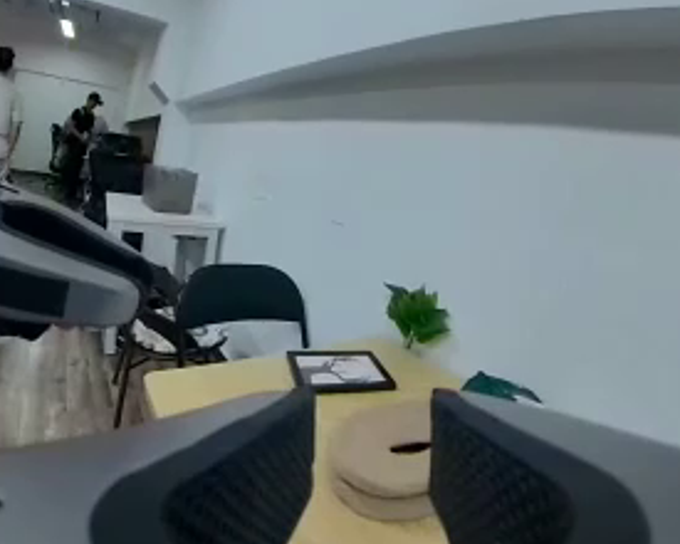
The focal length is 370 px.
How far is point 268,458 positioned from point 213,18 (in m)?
2.879

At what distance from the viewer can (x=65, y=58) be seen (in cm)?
420.1

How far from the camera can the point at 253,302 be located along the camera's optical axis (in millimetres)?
1336

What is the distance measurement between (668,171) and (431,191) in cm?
55.3

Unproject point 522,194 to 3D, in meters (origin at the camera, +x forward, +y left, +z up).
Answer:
(0.730, -0.392, 0.159)

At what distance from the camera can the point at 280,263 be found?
1580mm

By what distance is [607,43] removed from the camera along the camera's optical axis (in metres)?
0.517

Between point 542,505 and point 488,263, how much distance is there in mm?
801

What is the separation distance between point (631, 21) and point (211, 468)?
2.457 ft

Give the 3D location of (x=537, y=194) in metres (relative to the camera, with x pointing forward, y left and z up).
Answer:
(0.705, -0.414, 0.154)

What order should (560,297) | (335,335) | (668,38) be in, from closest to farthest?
(668,38), (560,297), (335,335)

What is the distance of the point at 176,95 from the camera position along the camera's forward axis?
2931 millimetres

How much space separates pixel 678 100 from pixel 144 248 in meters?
4.046

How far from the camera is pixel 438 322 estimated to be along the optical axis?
35.42 inches

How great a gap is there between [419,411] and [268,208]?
1.294 m

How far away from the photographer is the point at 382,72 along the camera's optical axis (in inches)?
41.92

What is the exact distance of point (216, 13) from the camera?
2156 millimetres

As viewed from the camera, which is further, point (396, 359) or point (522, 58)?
point (396, 359)

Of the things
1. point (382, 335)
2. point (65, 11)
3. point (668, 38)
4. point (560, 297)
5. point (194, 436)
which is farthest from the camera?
point (65, 11)

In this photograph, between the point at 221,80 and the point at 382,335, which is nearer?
the point at 382,335

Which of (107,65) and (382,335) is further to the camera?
(107,65)

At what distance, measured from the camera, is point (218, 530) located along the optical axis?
0.080 metres

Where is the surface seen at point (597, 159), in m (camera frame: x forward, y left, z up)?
(0.599, -0.494, 0.203)
